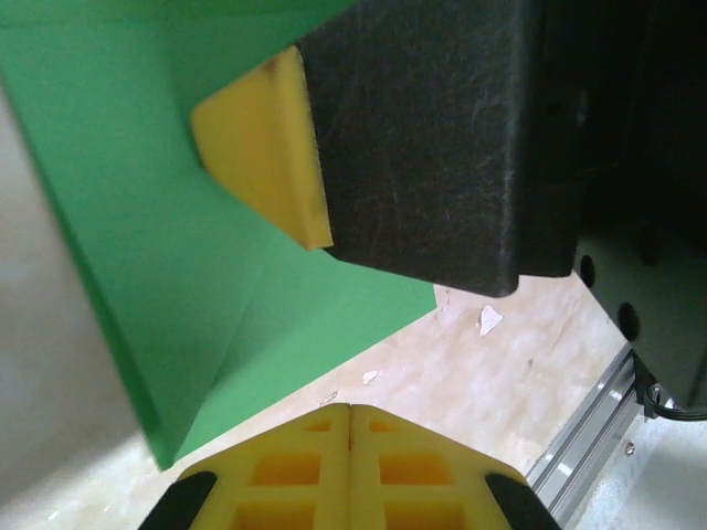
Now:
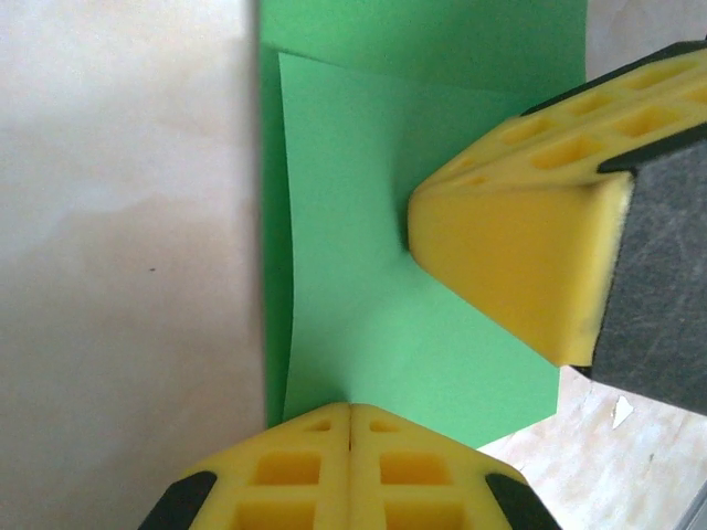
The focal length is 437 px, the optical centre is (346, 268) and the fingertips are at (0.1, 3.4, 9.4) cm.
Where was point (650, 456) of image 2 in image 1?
[528, 361]
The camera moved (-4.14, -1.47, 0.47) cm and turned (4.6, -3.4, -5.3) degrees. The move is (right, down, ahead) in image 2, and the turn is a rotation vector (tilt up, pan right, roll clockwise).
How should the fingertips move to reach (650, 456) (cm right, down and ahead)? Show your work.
Same point in image 1: (528, 361)
Lens distortion: small
With the camera's turn undone = (528, 361) rotated by (-4.6, 3.4, 5.3) degrees = (552, 420)
Parallax in x = 552 - 650 = -98 px
Pixels from centre = 552 - 346 = 206 px
Depth = (focal length · move right - pixels from centre · move ahead) / parallax = (437 · (-4.14) - 206 · 0.47) / (-98) = (-1809.18 - 96.82) / (-98) = -1906 / (-98) = 19.4 cm
Right of the camera ≈ 13.7 cm
Down from the camera ≈ 8.5 cm
From the fingertips = (right, down, depth) - fingertips = (13.7, 8.5, 19.4) - (0.1, 3.4, 9.4) = (13.6, 5.1, 10.0) cm
Is that point where the fingertips would close? no
